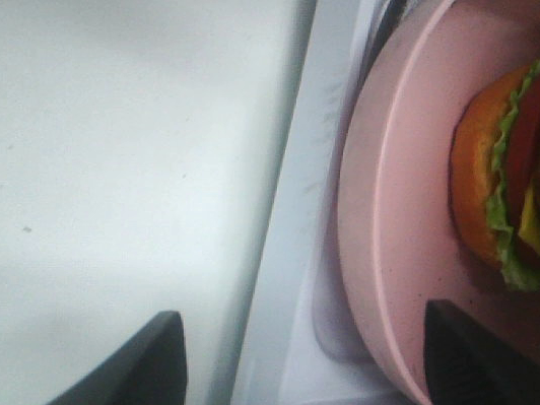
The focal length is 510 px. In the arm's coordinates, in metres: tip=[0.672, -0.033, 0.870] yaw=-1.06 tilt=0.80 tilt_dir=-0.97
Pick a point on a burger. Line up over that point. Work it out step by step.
Burger: pixel (528, 178)
Going straight down, the gripper lands at: (102, 239)
Offset right in the picture ~ 0.166 m
Offset up in the picture ~ 0.009 m
Picture right, in the arm's axes = (cos(yaw), sin(yaw)) = (cos(-1.06), sin(-1.06)) = (0.489, -0.872)
Picture up, in the arm's axes = (-sin(yaw), cos(yaw)) = (0.872, 0.489)
Move = offset right * picture right + offset up * picture up = 0.166 * (0.489, -0.872) + 0.009 * (0.872, 0.489) = (0.089, -0.140) m
Goal = tip + move = (0.672, -0.033) + (0.089, -0.140) = (0.761, -0.173) m
Length of the move = sqrt(0.089**2 + (-0.140)**2) = 0.166 m
Already lined up (within 0.02 m)? 0.166 >= 0.02, so no
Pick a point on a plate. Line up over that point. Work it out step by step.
Plate: pixel (401, 238)
Going straight down, the gripper lands at: (102, 239)
Offset right in the picture ~ 0.131 m
Offset up in the picture ~ -0.023 m
Picture right, in the arm's axes = (cos(yaw), sin(yaw)) = (cos(-1.06), sin(-1.06)) = (0.489, -0.872)
Picture up, in the arm's axes = (-sin(yaw), cos(yaw)) = (0.872, 0.489)
Move = offset right * picture right + offset up * picture up = 0.131 * (0.489, -0.872) + (-0.023) * (0.872, 0.489) = (0.044, -0.125) m
Goal = tip + move = (0.672, -0.033) + (0.044, -0.125) = (0.716, -0.158) m
Length of the move = sqrt(0.044**2 + (-0.125)**2) = 0.133 m
Already lined up (within 0.02 m)? 0.133 >= 0.02, so no
